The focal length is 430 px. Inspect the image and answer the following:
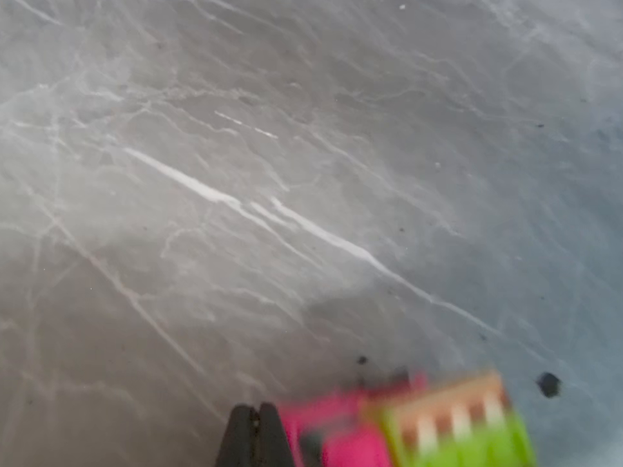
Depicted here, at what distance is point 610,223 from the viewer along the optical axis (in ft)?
0.591

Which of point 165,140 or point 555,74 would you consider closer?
point 165,140

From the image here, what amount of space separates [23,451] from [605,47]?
0.788ft

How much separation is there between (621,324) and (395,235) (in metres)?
0.098

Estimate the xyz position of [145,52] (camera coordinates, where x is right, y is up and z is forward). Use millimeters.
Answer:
(-45, 45, 107)

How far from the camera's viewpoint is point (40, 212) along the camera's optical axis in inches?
3.70

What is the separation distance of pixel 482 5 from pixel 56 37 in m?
0.148

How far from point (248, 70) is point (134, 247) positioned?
5.6cm

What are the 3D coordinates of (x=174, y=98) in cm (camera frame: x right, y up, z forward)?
(-3.7, 3.4, 11.0)

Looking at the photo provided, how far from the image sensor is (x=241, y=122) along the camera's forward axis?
118mm

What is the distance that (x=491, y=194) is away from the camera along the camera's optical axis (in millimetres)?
156

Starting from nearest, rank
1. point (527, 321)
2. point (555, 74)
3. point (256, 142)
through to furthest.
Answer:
point (256, 142)
point (527, 321)
point (555, 74)

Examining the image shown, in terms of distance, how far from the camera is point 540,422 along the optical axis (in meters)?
0.155

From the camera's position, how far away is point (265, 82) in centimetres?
12.2

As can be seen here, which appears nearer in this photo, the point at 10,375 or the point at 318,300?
the point at 10,375

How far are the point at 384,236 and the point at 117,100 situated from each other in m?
0.084

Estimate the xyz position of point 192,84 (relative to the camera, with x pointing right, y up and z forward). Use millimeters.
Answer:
(-33, 38, 112)

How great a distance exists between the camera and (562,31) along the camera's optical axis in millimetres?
181

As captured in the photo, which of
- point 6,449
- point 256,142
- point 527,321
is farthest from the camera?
point 527,321

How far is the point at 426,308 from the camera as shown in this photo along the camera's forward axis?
0.139 metres

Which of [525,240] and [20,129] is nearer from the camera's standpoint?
[20,129]

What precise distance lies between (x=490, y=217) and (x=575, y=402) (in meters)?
0.063

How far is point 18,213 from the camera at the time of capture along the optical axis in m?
0.092
